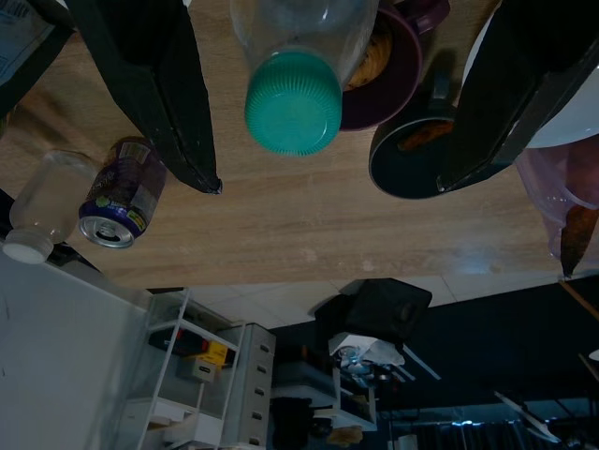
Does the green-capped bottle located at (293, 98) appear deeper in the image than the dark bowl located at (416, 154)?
no
